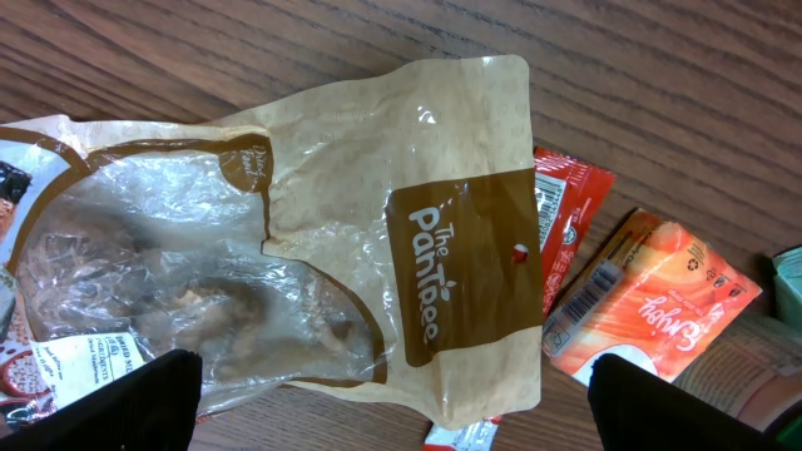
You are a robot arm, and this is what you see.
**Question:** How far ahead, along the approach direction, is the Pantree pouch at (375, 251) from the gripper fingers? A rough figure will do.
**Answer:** Approx. 6 cm.

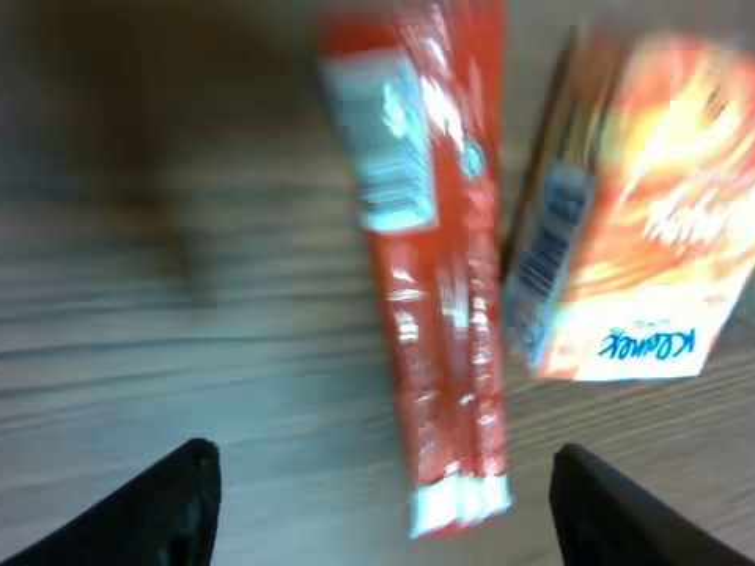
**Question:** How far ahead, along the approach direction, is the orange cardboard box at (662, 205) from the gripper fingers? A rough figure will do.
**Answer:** Approx. 3 cm.

